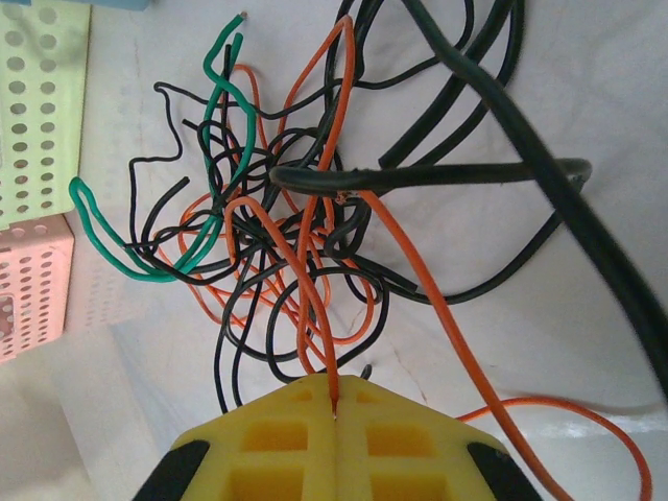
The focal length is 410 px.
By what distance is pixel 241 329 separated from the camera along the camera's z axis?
201 mm

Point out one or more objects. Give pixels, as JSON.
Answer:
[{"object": "knot", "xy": [302, 258]}, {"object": "orange cable", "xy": [319, 314]}]

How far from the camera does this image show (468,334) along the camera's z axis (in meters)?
0.118

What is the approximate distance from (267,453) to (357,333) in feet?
0.278

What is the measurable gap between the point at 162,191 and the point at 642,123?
213mm

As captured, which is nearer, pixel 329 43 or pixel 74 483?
pixel 329 43

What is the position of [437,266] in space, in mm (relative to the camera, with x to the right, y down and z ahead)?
(31, 5, 119)

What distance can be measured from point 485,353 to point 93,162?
0.941ft

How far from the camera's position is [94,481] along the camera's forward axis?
1.926 ft

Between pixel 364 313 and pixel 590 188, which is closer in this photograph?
pixel 590 188

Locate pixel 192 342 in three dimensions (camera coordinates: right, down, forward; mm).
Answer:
(-84, 55, 245)

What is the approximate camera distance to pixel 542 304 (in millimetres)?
101

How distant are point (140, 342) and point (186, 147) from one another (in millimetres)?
180

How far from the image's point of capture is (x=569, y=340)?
0.099m

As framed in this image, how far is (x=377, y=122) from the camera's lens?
0.399 feet

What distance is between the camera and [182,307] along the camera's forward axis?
244mm

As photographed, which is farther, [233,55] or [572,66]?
[233,55]

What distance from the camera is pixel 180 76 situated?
187mm
